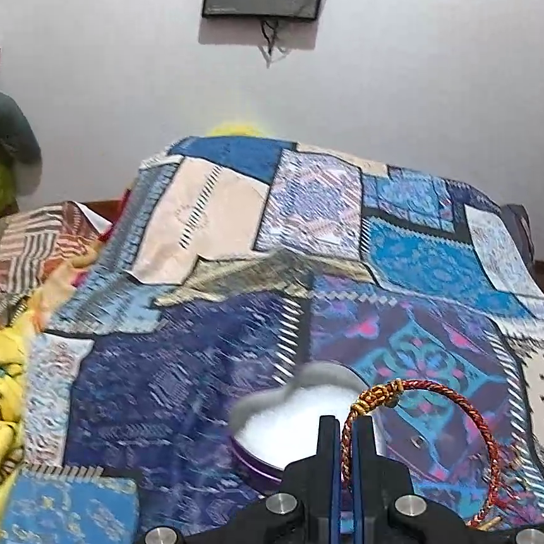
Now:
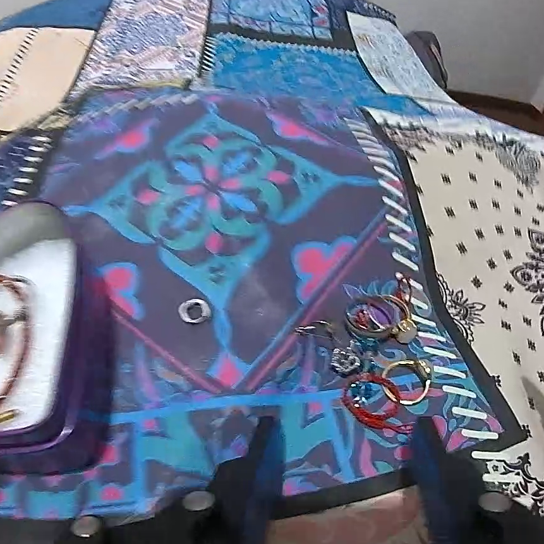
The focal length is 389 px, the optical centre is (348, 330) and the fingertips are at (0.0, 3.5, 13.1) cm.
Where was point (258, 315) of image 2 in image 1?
[450, 448]
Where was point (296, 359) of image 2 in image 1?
[467, 472]
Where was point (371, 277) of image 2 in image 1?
[501, 434]
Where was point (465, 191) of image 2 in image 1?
out of view
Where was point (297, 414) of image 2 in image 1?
[467, 497]
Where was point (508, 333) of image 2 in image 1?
out of view
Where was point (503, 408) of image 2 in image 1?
out of view
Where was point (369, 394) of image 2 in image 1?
[500, 492]
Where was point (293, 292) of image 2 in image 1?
[465, 439]
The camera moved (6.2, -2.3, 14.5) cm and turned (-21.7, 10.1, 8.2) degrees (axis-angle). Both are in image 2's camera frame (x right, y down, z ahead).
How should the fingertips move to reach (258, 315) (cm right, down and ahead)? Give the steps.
In image 1: (450, 448)
Lens distortion: too large to triangulate
Depth by eye ≈ 14.5 cm
Right of the camera = (x - centre x) * depth / focal length = (258 - 348) * 14.5 / 389 = -3.4 cm
Down from the camera = (y - centre y) * depth / focal length = (315 - 330) * 14.5 / 389 = -0.6 cm
Offset = (right, down, depth) - fingertips = (-3.4, -0.6, 14.5) - (0.0, 3.5, 13.1) = (-3.4, -4.1, 1.4) cm
Between the fingers? no
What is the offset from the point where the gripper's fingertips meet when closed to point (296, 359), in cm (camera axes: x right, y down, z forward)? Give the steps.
In image 1: (467, 472)
Lens distortion: too large to triangulate
Depth by eye ≈ 14.2 cm
Right of the camera = (x - centre x) * depth / focal length = (296 - 348) * 14.2 / 389 = -1.9 cm
Down from the camera = (y - centre y) * depth / focal length = (359 - 330) * 14.2 / 389 = 1.1 cm
Offset = (right, down, depth) - fingertips = (-1.9, 1.1, 14.2) - (0.0, 3.5, 13.1) = (-1.9, -2.4, 1.1) cm
Between the fingers? no
